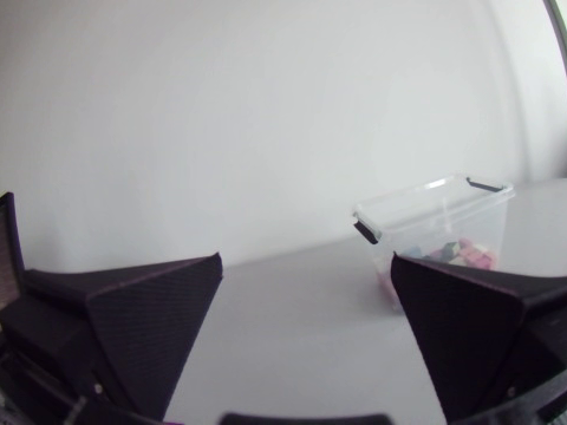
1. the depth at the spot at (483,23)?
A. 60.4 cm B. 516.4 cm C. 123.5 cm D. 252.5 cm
A
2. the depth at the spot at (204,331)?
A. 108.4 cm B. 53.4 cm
B
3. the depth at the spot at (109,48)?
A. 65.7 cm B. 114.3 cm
A
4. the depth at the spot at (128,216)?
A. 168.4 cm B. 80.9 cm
B
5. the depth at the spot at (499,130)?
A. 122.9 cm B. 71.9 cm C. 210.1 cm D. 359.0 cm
B
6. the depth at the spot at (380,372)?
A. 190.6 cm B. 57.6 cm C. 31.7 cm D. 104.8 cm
C
